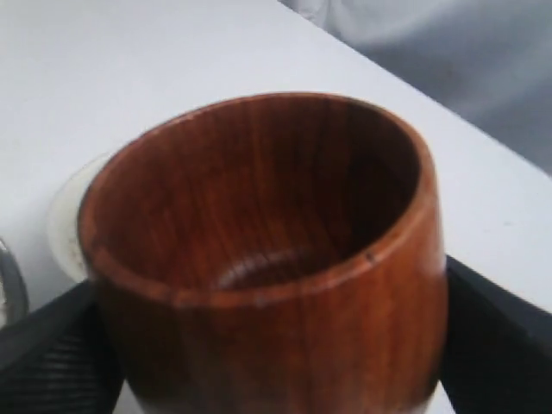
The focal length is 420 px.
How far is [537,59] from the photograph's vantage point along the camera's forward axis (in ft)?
1.890

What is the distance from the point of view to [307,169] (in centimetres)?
12.4

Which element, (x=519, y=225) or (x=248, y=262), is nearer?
(x=248, y=262)

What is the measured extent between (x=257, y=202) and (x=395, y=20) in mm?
697

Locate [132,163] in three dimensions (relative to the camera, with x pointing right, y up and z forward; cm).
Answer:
(-3.5, 0.6, 10.3)

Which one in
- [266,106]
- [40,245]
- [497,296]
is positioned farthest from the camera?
[40,245]

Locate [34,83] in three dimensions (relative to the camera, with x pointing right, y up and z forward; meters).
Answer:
(-0.229, 0.101, 0.408)

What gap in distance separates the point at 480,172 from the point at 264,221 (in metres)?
0.310

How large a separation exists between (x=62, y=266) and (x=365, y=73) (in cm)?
40.8

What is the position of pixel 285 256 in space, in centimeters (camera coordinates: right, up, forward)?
(0.3, -2.1, 13.2)

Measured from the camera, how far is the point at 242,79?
1.508 ft

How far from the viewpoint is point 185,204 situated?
0.119 meters

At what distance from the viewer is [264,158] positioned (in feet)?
0.408

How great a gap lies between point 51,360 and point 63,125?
330mm

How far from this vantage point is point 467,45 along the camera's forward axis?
0.636 m

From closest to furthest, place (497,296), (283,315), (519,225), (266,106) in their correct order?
(283,315) → (497,296) → (266,106) → (519,225)

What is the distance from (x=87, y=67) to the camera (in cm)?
44.3

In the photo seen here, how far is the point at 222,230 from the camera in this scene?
0.421 ft

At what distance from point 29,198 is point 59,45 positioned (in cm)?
25.4

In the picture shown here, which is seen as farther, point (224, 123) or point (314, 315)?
point (224, 123)

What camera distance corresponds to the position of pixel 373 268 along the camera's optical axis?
0.207 ft

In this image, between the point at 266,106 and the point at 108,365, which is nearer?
the point at 108,365

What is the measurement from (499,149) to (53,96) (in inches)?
16.64
